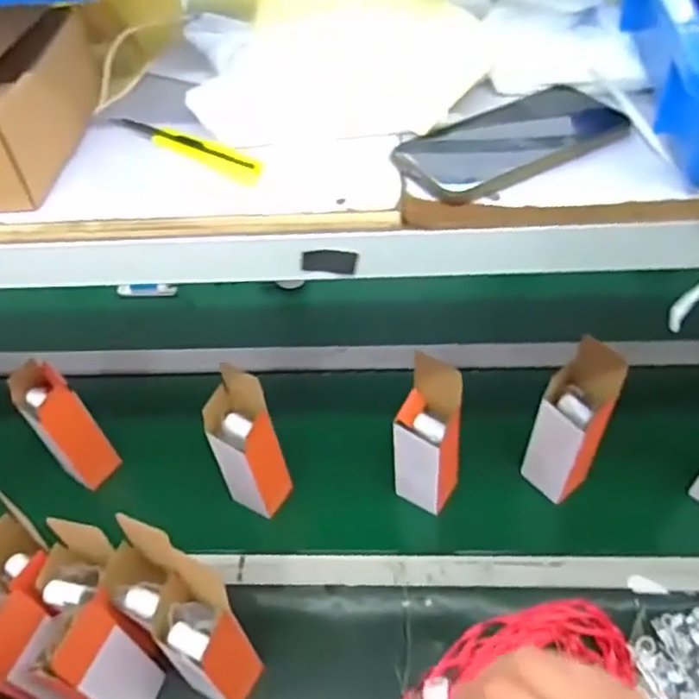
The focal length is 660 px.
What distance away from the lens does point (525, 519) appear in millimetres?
1075

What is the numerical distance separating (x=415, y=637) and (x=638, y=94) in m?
0.620

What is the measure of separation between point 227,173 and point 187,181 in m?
0.029

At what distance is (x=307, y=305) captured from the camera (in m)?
1.205

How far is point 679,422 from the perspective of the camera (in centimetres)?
87.6

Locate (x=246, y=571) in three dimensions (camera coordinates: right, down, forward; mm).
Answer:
(-132, 284, 846)

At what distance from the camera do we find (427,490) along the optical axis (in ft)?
2.746

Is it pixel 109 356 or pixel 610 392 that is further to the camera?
pixel 109 356

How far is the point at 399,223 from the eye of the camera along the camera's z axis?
1.433 feet

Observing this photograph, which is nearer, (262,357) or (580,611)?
(580,611)

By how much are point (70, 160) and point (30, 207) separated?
59 millimetres

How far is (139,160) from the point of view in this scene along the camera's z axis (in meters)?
0.483

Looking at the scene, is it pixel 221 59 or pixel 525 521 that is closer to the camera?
pixel 221 59

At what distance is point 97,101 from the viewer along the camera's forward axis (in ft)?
1.768

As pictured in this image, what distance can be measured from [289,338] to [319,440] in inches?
9.25

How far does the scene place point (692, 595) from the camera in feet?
2.596

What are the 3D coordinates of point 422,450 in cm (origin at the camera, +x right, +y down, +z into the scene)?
(8.6, 12.0, 78.0)

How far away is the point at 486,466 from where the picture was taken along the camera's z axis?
1096 mm

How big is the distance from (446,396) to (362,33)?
0.406 m

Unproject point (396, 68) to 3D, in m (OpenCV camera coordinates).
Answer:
(0.035, -0.210, 0.493)

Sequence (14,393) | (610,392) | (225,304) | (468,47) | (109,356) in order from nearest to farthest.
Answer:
1. (468,47)
2. (610,392)
3. (14,393)
4. (109,356)
5. (225,304)

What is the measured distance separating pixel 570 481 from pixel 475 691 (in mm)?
537

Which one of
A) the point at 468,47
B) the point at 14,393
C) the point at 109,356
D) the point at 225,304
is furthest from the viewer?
the point at 225,304
